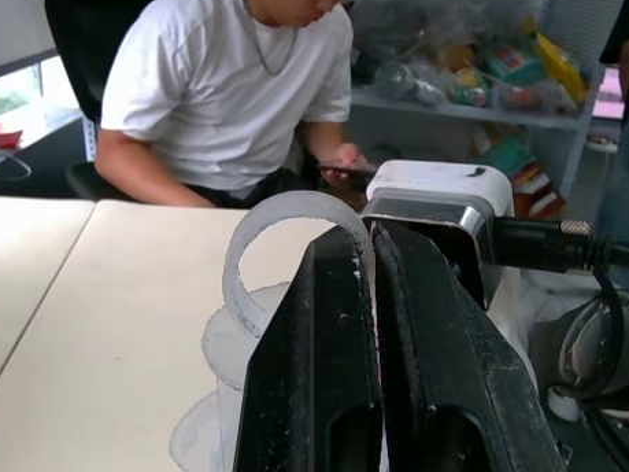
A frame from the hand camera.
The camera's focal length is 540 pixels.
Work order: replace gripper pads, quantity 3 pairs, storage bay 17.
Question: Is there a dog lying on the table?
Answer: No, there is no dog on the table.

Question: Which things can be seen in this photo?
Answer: Black gripper, translucent ring, table, person, chair, shelves, cables

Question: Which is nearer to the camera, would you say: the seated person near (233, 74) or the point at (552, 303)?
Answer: The point at (552, 303) is nearer the lens.

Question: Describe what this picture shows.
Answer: A black robotic gripper holds a translucent white ring above a pale table, while a person sits behind it near cluttered shelves.

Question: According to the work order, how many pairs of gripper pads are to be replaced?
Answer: 3 pairs

